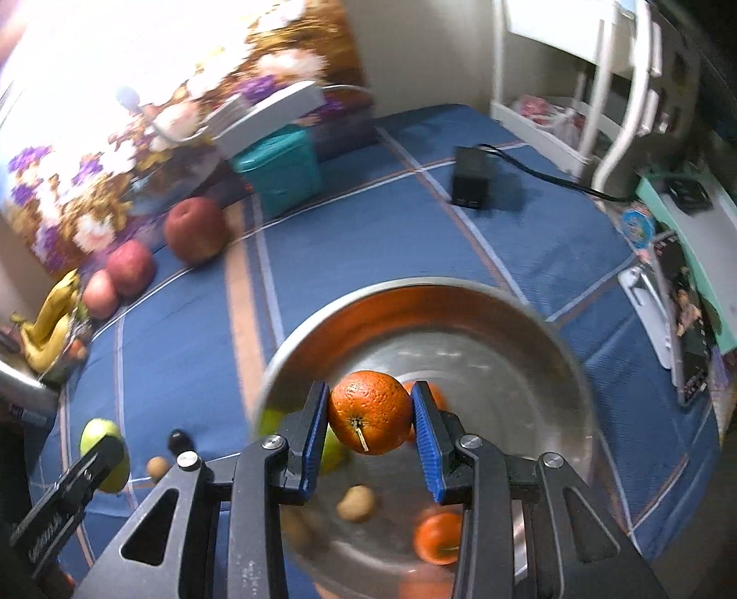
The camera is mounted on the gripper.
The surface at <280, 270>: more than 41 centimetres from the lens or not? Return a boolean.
False
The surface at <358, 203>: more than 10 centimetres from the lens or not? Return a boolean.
True
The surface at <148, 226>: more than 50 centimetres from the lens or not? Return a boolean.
False
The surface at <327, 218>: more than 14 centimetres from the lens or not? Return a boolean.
True
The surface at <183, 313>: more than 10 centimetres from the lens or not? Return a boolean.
True
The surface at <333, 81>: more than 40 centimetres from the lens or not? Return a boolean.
False
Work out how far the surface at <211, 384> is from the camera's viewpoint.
Roughly 22.2 centimetres from the viewpoint.
